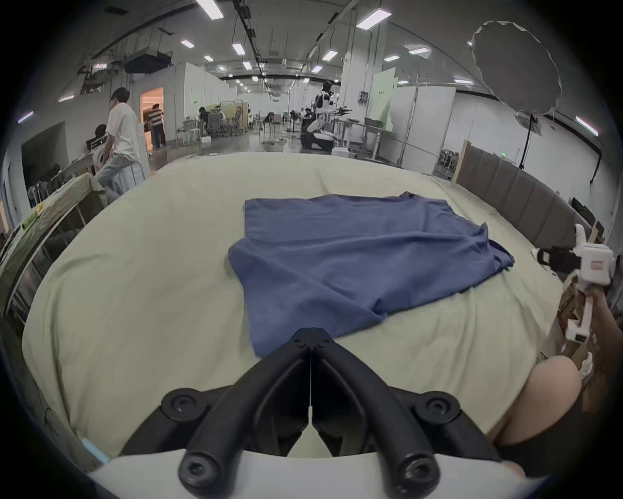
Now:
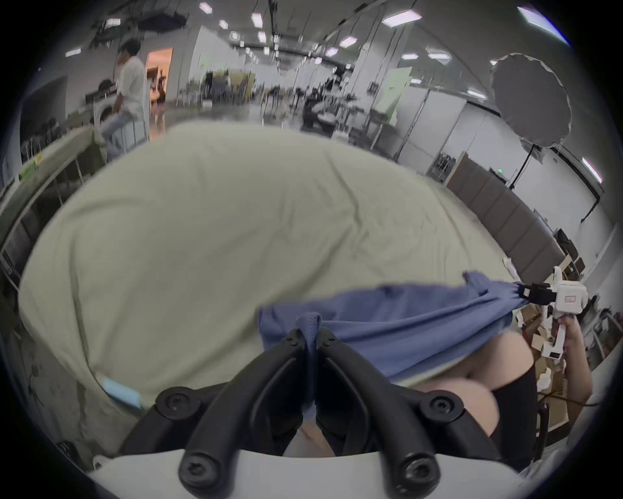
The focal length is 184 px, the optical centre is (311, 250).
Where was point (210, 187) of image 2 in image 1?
[174, 231]
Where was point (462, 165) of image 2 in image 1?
[468, 155]
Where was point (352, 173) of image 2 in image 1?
[347, 186]
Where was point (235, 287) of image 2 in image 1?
[174, 365]
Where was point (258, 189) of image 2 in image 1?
[225, 226]
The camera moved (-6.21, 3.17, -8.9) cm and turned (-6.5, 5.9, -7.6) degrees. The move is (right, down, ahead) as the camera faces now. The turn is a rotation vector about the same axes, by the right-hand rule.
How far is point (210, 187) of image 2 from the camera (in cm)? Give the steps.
In image 1: (174, 231)
Lens distortion: too large to triangulate
Depth by eye ≈ 33.3 cm
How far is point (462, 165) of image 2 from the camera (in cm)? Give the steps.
In image 1: (468, 155)
Lens distortion: too large to triangulate
Depth by eye ≈ 107.7 cm
